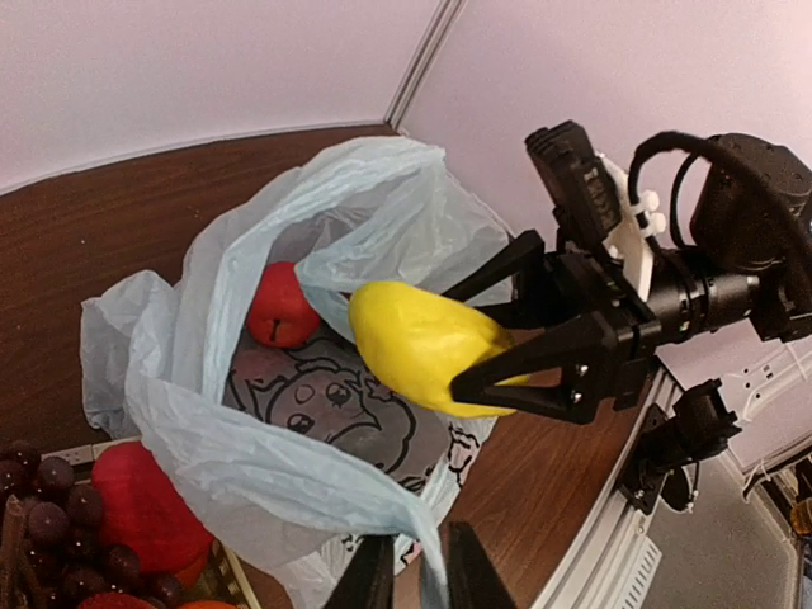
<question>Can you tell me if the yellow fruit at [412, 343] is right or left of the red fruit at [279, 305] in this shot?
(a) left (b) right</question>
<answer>b</answer>
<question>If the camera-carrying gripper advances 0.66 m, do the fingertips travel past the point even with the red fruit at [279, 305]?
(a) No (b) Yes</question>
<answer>b</answer>
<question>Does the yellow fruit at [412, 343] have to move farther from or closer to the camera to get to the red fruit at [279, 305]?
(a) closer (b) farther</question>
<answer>b</answer>
